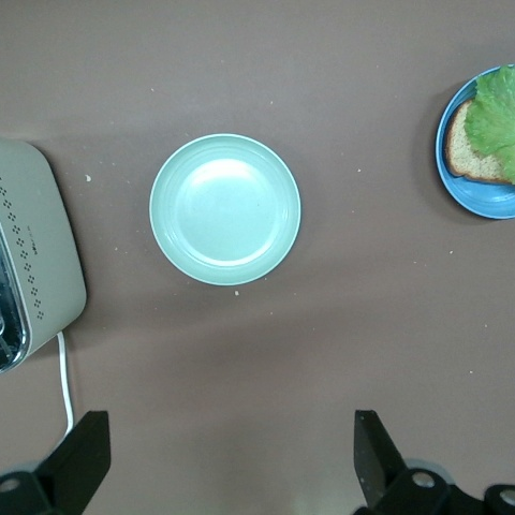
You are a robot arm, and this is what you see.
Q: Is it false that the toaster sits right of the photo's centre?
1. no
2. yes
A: 2
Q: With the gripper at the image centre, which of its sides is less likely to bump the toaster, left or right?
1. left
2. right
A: 2
